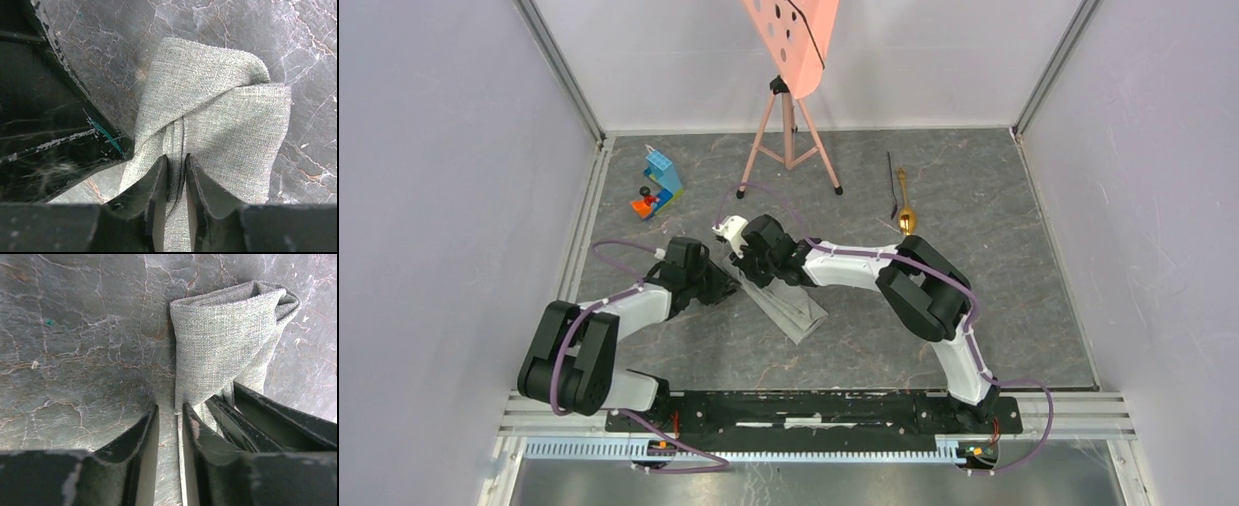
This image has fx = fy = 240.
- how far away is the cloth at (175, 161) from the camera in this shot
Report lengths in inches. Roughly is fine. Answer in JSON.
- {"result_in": 6}
